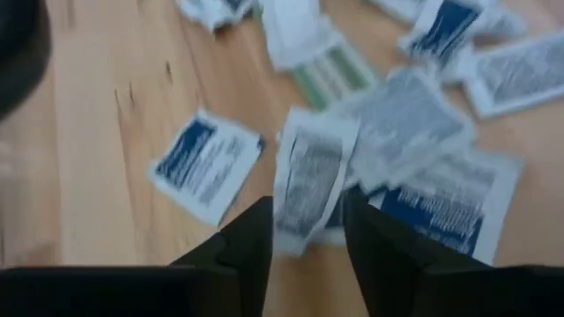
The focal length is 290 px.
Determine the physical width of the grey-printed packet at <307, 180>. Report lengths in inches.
It's about 1.2 inches across.
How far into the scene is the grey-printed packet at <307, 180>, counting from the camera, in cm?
12.8 centimetres from the camera.
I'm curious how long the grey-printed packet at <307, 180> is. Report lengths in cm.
It comes to about 6.6 centimetres.
